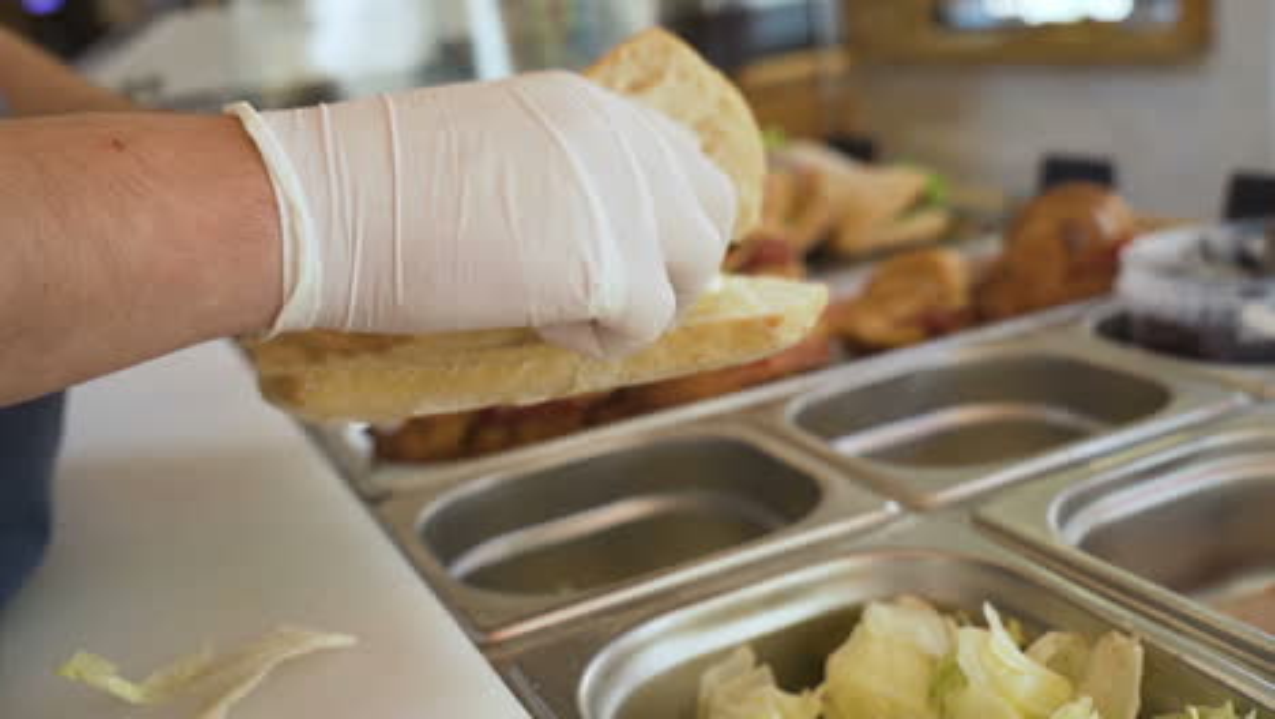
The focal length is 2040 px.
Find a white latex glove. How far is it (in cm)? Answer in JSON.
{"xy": [491, 211], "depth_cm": 70.3}
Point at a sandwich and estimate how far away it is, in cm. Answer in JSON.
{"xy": [527, 352], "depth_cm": 77.7}
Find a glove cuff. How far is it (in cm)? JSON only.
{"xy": [290, 227], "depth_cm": 68.1}
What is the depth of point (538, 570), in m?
1.05
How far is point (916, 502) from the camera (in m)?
0.92
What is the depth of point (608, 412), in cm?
110.2
